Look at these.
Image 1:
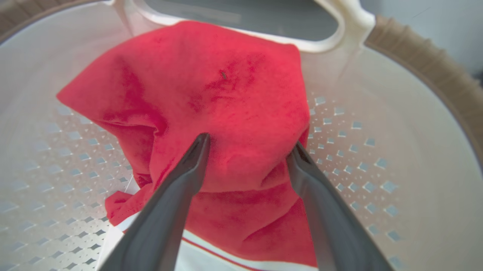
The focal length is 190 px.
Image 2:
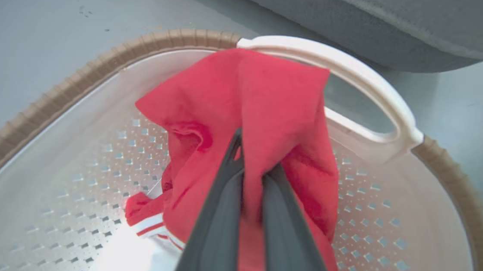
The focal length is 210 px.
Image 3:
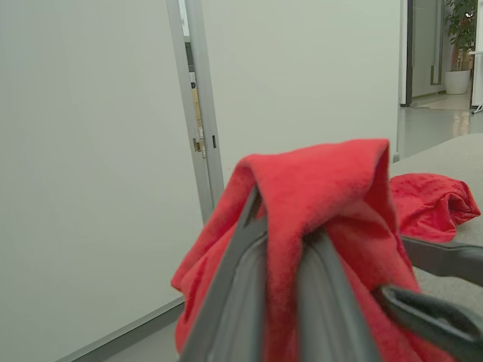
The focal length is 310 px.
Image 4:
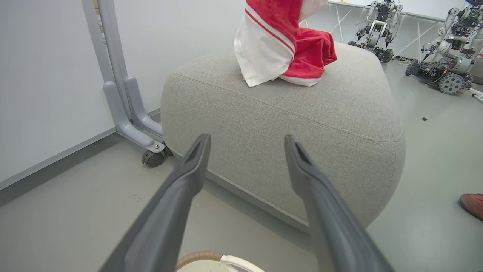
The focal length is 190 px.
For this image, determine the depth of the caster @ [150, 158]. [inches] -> About 22.7 inches from the camera.
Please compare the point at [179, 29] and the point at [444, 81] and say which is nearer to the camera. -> It looks like the point at [179, 29] is nearer.
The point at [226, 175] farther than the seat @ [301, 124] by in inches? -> Depth difference is 4.7 inches.
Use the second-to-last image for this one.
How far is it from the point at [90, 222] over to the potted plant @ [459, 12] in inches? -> About 204.8 inches, straight-line.
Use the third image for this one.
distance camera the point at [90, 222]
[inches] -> That's 27.7 inches.
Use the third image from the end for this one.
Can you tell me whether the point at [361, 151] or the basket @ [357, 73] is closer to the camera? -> The basket @ [357, 73] is closer to the camera.
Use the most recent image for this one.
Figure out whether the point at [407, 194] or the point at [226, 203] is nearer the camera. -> The point at [226, 203] is nearer the lens.
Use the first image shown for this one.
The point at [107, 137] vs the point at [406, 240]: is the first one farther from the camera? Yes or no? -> Yes
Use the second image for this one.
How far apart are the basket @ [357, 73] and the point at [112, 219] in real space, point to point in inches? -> About 8.3 inches.
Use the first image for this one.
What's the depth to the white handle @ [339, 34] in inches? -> 3.0 inches.
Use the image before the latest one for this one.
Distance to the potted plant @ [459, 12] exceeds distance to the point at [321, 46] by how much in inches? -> That's about 111.9 inches.
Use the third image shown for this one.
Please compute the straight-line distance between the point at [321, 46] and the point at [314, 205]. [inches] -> My estimate is 40.7 inches.
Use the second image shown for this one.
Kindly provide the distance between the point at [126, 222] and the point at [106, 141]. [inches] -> About 3.9 inches.
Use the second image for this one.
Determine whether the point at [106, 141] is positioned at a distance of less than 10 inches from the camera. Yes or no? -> Yes
